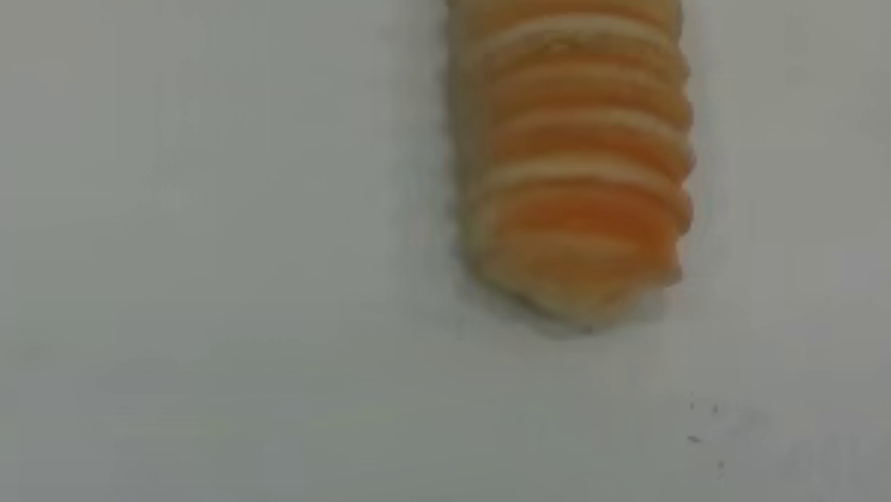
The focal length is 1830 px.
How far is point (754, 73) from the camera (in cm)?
52.6
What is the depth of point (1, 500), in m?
0.470
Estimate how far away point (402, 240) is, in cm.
50.4
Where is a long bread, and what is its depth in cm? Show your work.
Position in the image: (572, 88)
Edge pixels: (446, 90), (685, 82)
Span in pixels = sqrt((685 - 446)**2 + (90 - 82)**2) = 239 px
Physical span ~ 6.6 cm
Depth = focal length * physical span / span in pixels = 1830 * 6.6 / 239 = 50.5 cm
